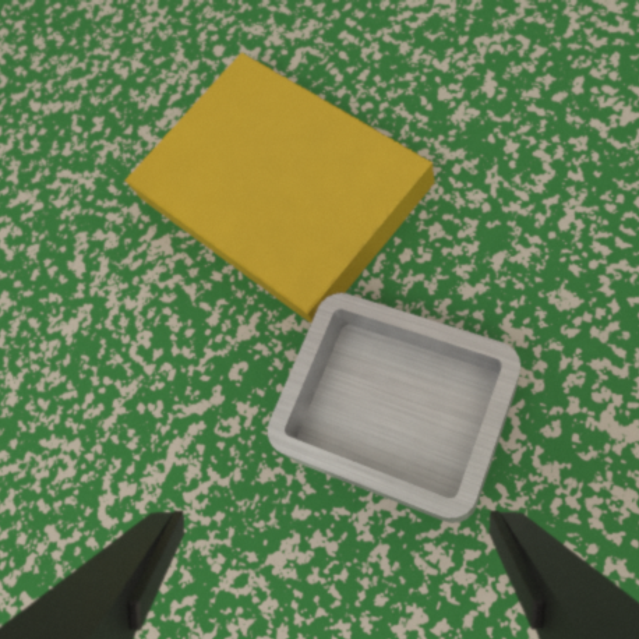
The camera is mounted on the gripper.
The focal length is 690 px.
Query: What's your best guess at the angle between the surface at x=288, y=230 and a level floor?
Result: 0°.
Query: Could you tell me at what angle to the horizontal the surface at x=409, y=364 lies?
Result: 0°.
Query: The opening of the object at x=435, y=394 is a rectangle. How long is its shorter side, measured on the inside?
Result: 2 in.
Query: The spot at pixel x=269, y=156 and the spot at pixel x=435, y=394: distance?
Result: 5 in.
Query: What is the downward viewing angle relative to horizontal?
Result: 66°.
